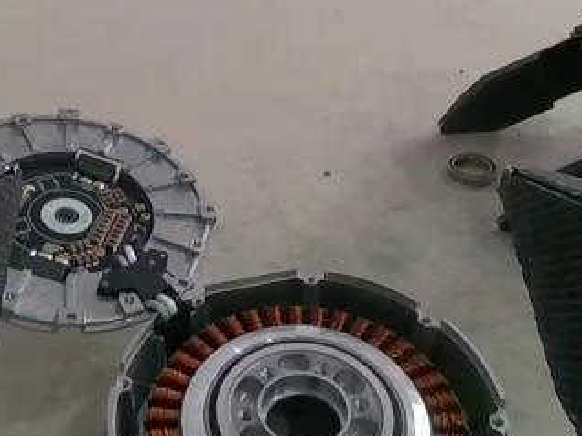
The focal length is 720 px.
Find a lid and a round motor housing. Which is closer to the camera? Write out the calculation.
Lid: at (114, 226), depth ≈ 21.6 cm
Round motor housing: at (301, 420), depth ≈ 16.9 cm
Depths: 16.9 < 21.6
Answer: round motor housing
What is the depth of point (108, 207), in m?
0.221
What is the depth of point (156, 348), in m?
0.190
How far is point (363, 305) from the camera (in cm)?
19.5
